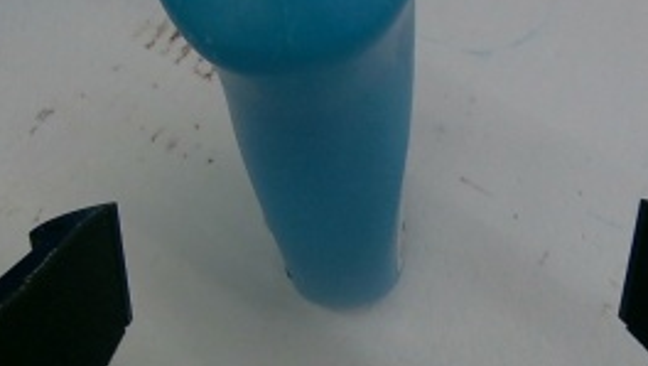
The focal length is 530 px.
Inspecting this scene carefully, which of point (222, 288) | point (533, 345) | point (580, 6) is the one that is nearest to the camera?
point (533, 345)

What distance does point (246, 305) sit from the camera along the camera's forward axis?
21.0 cm

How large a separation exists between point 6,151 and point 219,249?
126mm

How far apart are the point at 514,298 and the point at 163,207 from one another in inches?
5.94

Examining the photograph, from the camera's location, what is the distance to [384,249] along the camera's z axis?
16.6 centimetres

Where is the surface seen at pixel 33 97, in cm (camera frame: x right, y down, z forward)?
(-15.2, -4.5, 27.5)

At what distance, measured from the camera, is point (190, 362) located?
0.660ft

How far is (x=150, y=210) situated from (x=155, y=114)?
0.053 meters

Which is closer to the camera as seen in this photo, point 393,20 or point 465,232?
point 393,20

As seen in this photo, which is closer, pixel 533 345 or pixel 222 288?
pixel 533 345

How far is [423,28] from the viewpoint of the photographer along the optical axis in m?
0.271

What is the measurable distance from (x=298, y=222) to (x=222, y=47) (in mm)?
61

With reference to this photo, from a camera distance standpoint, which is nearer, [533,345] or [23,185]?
[533,345]

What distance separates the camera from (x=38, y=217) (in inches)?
9.38

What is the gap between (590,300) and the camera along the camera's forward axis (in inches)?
7.84

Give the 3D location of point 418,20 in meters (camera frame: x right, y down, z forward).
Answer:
(0.048, -0.083, 0.274)

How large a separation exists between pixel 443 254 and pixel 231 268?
8.6 centimetres

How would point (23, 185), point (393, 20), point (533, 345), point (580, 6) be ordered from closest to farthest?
point (393, 20) < point (533, 345) < point (23, 185) < point (580, 6)

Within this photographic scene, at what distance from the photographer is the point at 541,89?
24.8cm

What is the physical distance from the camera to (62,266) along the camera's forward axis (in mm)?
77

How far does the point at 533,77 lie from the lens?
251 millimetres

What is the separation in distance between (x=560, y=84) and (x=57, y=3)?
27.8 centimetres

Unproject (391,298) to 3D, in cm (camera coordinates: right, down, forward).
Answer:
(2.6, 4.5, 20.6)
